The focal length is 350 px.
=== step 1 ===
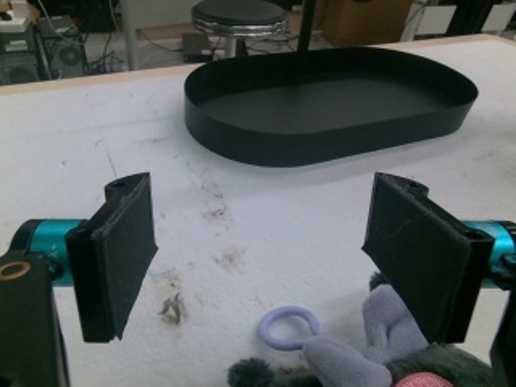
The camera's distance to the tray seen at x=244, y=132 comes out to 258 millimetres.
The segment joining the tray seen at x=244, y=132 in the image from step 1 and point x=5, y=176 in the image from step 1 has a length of 175 millimetres.
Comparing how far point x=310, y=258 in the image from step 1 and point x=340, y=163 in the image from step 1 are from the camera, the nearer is point x=310, y=258 in the image from step 1.
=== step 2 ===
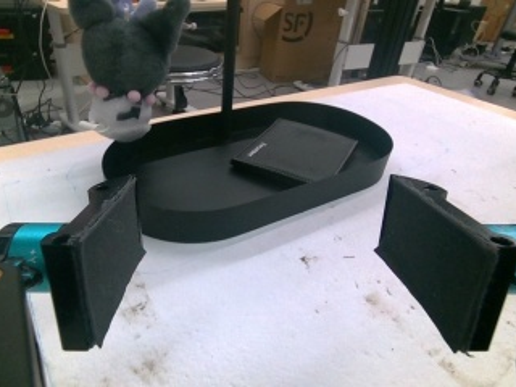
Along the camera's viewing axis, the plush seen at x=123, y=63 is 266 millimetres out.
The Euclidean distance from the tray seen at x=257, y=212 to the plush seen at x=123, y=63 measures 156 millimetres.
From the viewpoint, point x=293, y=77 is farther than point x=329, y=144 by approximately 2282 millimetres.
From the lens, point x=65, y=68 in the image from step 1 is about 1416 millimetres away.
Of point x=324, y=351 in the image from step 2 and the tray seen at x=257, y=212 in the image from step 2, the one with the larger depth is the tray seen at x=257, y=212 in the image from step 2.
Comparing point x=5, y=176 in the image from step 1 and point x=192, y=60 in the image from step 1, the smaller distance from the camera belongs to point x=5, y=176 in the image from step 1.
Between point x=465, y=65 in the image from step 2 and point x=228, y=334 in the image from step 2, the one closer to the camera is point x=228, y=334 in the image from step 2.
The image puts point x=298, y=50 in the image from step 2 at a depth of 2547 millimetres.
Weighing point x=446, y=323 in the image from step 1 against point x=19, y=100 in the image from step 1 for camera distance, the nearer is point x=446, y=323 in the image from step 1.
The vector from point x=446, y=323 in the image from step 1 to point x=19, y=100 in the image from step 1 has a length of 380 millimetres.
